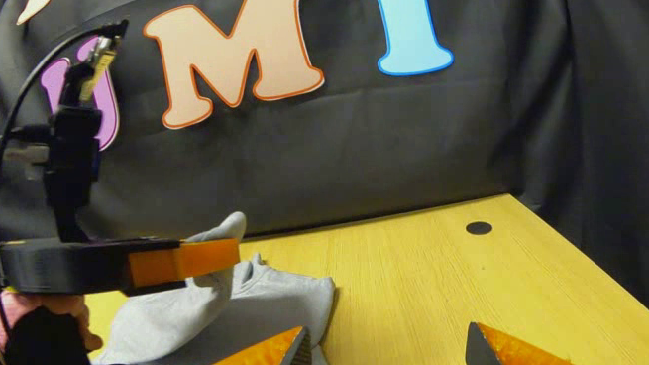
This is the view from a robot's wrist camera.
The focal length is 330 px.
<question>Does the surface at (302,63) fall at a range of less than 0.37 metres from the camera?</question>
<answer>No</answer>
<question>Depth estimate for the surface at (636,69), please.</question>
<answer>Approx. 0.463 metres</answer>
<question>What's the distance to the surface at (483,173) from the camera position?</question>
<answer>Approx. 0.705 metres</answer>
<question>Is the surface at (597,306) farther from the camera than the surface at (205,60), or is it the other way around?</question>
<answer>The surface at (205,60)</answer>
<question>Using depth, how far is the surface at (302,63) from the surface at (597,306)?</question>
<answer>Approx. 0.742 metres</answer>
<question>The surface at (324,285) or the surface at (468,162): which one is nearer the camera?</question>
<answer>The surface at (324,285)</answer>
<question>What is the distance between the surface at (205,60) and the surface at (636,69), measured point to point?</question>
<answer>Approx. 1.059 metres</answer>
